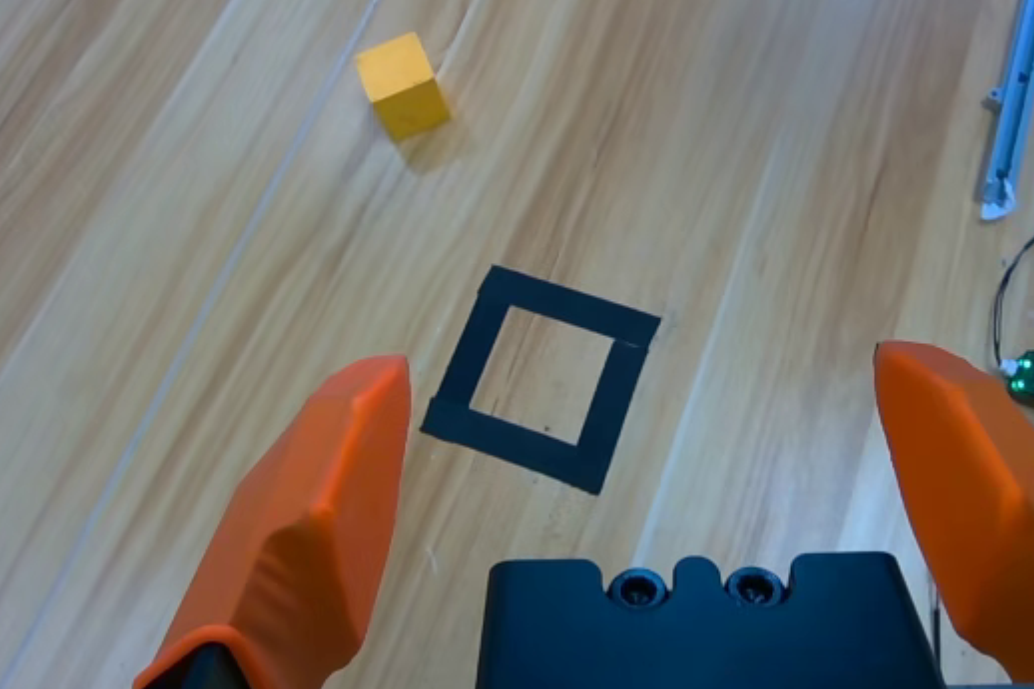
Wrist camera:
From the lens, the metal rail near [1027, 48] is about 45 centimetres away.
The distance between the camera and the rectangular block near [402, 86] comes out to 45 centimetres.
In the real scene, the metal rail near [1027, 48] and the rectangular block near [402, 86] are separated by 36 centimetres, point to point.
